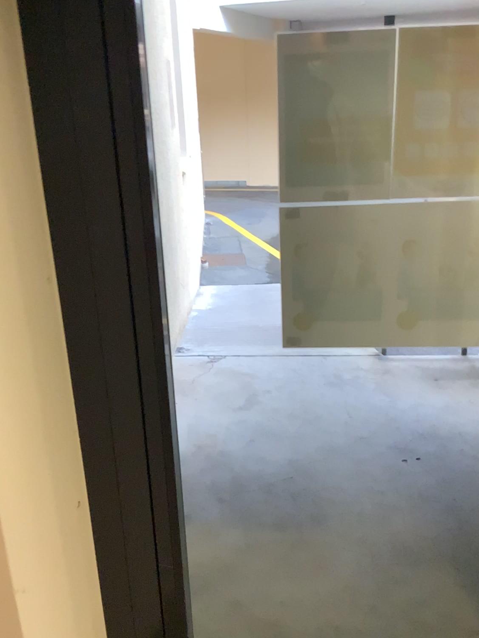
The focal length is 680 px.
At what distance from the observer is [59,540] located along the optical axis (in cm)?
131

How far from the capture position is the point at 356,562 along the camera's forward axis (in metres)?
2.26

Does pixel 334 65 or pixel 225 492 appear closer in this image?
pixel 334 65

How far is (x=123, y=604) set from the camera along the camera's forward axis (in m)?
1.62

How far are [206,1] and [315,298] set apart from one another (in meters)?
2.44

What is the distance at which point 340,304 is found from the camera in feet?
4.57

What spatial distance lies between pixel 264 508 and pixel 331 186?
1614 millimetres

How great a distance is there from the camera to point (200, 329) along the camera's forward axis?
3866 mm

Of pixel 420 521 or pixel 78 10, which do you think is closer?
pixel 78 10

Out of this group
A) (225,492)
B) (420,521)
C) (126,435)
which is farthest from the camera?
(225,492)

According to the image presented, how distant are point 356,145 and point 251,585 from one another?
1.50 meters

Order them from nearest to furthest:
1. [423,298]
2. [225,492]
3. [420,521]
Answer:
[423,298] < [420,521] < [225,492]

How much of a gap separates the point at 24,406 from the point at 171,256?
241 centimetres

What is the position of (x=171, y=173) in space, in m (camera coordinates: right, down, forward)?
(-0.37, -0.78, 3.67)

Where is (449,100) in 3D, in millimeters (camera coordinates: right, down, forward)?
(382, -399, 1244)

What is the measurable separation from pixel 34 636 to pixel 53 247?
0.71m

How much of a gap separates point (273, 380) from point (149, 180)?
8.02ft

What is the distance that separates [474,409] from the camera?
327 cm

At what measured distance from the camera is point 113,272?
1.34 metres

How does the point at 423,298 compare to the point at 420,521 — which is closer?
the point at 423,298

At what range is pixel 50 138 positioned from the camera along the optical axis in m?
1.27

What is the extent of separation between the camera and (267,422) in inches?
127

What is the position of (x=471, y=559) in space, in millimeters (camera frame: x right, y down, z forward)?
(777, 806, 2243)
